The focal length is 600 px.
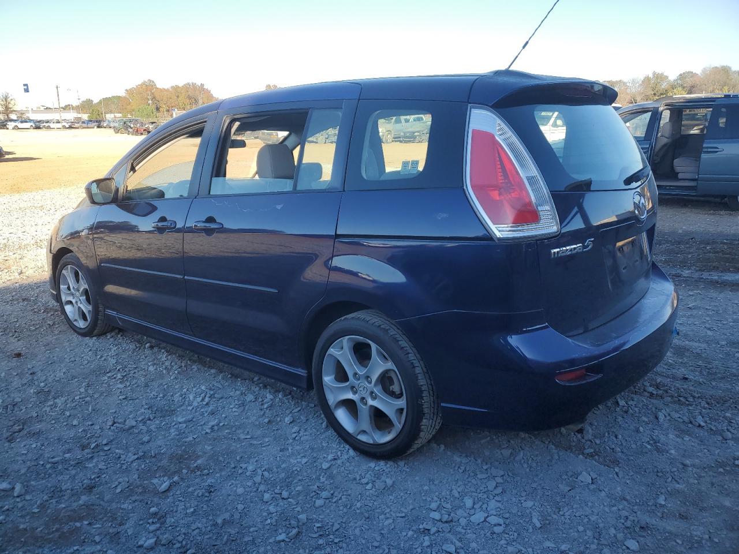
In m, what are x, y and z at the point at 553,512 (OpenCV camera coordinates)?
(0.80, 1.02, 2.61)

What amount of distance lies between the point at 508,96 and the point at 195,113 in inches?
86.3

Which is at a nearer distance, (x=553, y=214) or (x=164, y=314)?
(x=553, y=214)

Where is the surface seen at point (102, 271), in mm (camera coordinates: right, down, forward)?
(-2014, -41, 4539)

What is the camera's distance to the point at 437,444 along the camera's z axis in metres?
3.16

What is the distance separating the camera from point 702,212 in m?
10.1

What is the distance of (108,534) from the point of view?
2.60 metres

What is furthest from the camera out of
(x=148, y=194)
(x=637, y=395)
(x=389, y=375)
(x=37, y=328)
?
(x=37, y=328)

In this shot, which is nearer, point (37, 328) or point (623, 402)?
point (623, 402)

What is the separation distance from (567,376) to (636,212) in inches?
39.7

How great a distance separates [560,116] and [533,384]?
1311 millimetres

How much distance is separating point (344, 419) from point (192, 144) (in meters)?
2.19

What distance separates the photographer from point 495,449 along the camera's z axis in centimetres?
310

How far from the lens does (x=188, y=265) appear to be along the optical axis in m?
3.74

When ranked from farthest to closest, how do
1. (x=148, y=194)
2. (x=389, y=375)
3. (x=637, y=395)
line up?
(x=148, y=194)
(x=637, y=395)
(x=389, y=375)

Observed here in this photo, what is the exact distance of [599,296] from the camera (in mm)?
2758

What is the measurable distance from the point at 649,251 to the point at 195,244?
2622 mm

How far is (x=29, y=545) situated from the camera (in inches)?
100

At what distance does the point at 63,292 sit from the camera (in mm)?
5102

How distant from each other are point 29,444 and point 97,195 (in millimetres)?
1908

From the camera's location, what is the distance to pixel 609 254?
2807 millimetres

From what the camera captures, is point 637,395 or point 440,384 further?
point 637,395

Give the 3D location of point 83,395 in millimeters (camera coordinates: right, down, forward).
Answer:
(-1861, 772, 3916)
